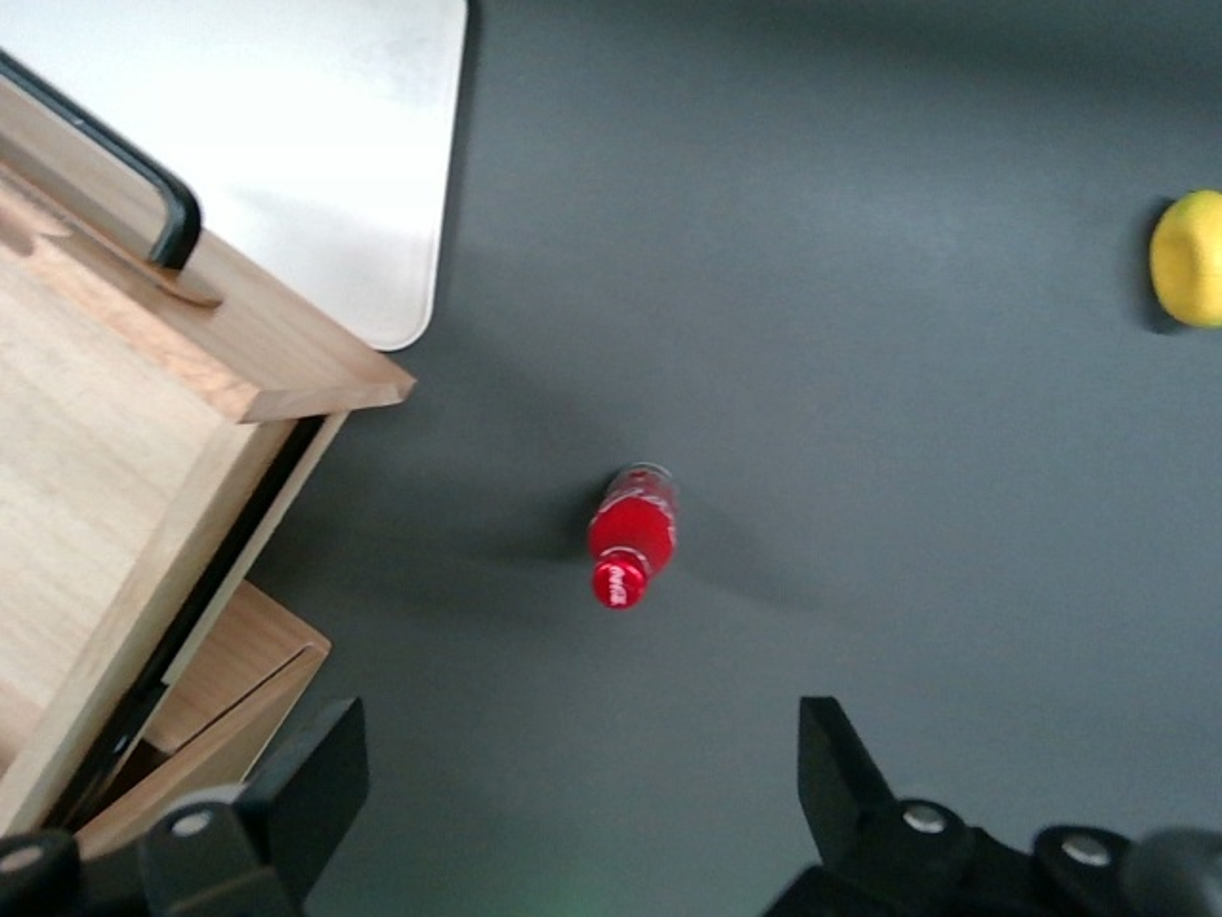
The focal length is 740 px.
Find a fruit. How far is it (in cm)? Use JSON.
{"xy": [1186, 258], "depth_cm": 46.1}
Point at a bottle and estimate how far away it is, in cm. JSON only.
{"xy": [631, 532], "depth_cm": 41.4}
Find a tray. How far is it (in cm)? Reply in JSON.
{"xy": [306, 136], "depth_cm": 52.9}
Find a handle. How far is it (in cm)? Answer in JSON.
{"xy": [126, 151], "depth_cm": 27.1}
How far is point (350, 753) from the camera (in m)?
0.14
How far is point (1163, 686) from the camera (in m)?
0.55
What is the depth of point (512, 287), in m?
0.54
